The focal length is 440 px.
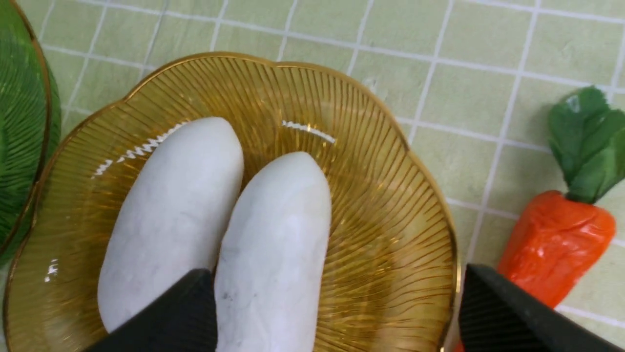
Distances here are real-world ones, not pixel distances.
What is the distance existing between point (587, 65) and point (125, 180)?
0.277 m

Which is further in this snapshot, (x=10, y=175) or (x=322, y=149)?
(x=10, y=175)

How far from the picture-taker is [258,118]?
0.259m

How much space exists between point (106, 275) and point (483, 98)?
0.747 feet

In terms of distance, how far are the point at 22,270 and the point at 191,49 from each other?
0.170 meters

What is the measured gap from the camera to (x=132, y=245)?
22.8cm

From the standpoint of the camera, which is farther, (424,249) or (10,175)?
(10,175)

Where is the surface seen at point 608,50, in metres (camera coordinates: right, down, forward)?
(0.157, -0.073, 0.244)

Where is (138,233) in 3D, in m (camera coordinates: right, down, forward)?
(-0.094, 0.025, 0.228)

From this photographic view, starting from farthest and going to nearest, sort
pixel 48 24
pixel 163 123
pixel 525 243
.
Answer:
1. pixel 48 24
2. pixel 163 123
3. pixel 525 243

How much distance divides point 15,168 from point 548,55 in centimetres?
35.1

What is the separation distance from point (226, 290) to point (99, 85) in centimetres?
19.4

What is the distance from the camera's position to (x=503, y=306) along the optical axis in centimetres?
9.2

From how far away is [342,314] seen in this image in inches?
9.80

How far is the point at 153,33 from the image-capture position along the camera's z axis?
309 millimetres

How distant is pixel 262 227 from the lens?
0.676ft

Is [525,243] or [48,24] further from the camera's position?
[48,24]

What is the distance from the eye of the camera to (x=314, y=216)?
0.693 ft

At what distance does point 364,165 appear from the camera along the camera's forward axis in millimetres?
244

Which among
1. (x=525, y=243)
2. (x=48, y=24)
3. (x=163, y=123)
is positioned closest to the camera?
(x=525, y=243)

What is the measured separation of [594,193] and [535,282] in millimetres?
50

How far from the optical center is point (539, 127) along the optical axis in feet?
0.804

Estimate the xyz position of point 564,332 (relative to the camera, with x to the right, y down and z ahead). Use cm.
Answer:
(4.4, 2.7, 8.1)
